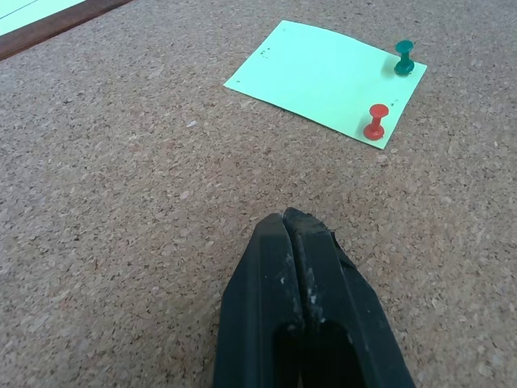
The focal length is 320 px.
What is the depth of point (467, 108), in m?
0.138
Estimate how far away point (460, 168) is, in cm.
12.0
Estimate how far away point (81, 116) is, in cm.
13.6
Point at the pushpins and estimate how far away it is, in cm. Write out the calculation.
Position in the image: (403, 68)
Endpoints: (404, 41), (404, 75)
Span in the image = 75 - 41 = 34 px
Actual span ≈ 1.6 cm
Depth = focal length · actual span / span in the image = 320 · 1.6 / 34 = 15.1 cm
